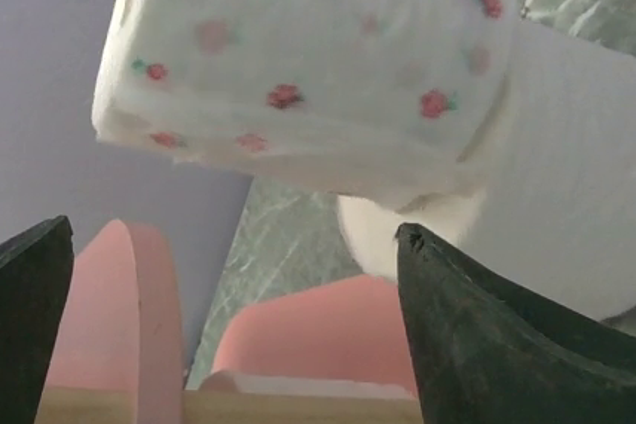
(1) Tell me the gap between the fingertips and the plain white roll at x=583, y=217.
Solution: about 13.1 cm
